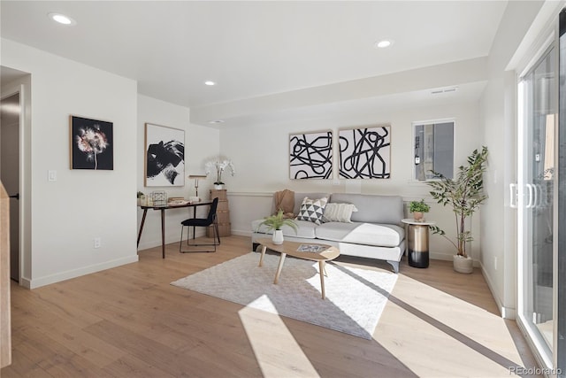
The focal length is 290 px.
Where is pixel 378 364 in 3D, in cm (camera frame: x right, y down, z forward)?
(59, 107, 179)

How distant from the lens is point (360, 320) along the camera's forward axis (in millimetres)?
2322

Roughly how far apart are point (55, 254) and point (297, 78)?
3456 millimetres

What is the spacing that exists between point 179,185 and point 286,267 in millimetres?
2596

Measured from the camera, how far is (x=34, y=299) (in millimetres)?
2721

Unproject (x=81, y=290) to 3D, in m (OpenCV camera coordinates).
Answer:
(-2.01, 1.02, 2.92)

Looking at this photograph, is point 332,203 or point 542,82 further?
point 332,203

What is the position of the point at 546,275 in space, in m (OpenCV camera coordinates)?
(1.67, 0.55, 1.85)

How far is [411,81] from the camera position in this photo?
344cm

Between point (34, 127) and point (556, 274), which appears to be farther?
point (34, 127)

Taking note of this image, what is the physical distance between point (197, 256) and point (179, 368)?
2.59 meters

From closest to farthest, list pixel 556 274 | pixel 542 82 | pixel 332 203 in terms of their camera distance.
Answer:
pixel 556 274 < pixel 542 82 < pixel 332 203

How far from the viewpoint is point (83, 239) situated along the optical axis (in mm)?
3408

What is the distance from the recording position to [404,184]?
437 centimetres

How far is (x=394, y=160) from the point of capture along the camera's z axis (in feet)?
14.5

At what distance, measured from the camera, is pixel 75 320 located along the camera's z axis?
2320 mm

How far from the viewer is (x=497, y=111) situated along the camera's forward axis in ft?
8.71

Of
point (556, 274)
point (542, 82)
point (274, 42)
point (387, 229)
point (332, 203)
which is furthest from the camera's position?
point (332, 203)

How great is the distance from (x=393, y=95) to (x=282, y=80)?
4.61 ft

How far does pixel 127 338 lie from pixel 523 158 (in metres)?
3.19

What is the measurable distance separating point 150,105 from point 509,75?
460 centimetres

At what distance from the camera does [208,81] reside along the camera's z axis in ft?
12.8

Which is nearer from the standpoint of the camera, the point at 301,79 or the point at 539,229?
the point at 539,229
